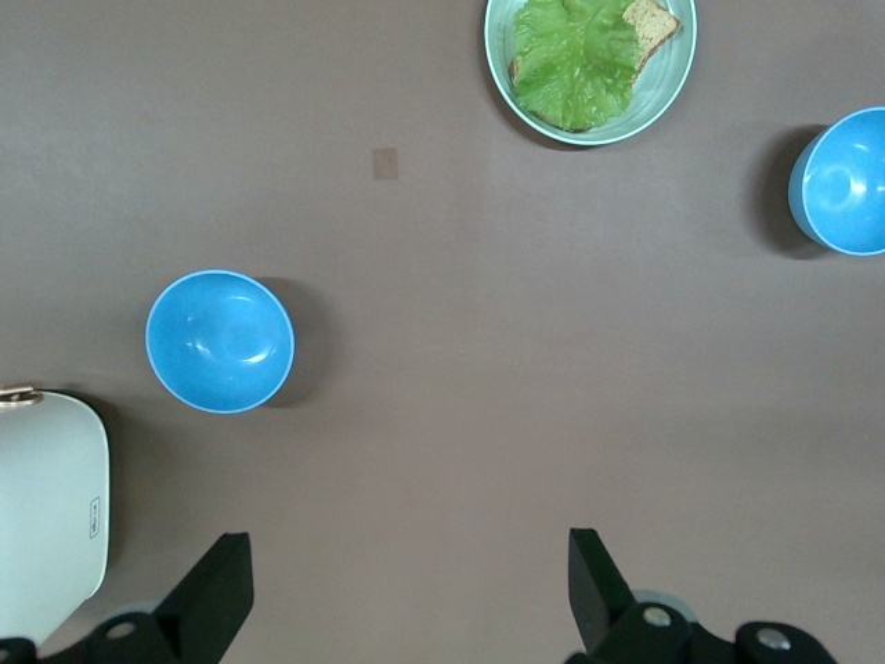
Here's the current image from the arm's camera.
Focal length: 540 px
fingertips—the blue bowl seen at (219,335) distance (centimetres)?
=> 43.4 centimetres, roughly.
